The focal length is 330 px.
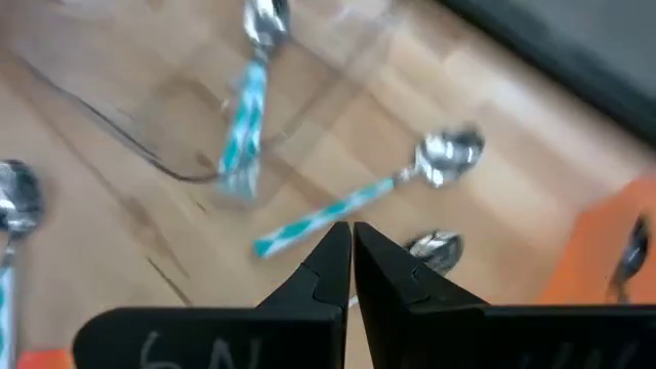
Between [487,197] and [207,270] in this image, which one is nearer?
[207,270]

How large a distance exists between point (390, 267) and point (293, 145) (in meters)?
0.226

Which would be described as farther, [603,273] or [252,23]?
[252,23]

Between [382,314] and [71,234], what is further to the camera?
[71,234]

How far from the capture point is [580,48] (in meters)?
0.312

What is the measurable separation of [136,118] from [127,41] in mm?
89

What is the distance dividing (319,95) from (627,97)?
273 mm

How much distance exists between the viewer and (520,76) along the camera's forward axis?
315 millimetres

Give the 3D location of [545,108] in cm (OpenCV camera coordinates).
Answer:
(20.2, -6.7, 30.5)

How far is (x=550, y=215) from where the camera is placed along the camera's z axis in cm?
27.2

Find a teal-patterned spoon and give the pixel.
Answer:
(246, 113)

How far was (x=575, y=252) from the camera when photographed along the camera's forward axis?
0.853 feet

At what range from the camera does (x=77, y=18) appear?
1.091 feet

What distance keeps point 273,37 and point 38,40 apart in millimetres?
233

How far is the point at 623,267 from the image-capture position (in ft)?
0.819

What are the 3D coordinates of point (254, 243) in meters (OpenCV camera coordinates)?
(-0.056, 0.049, 0.262)

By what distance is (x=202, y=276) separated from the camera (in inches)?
9.99

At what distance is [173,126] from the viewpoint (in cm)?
29.5
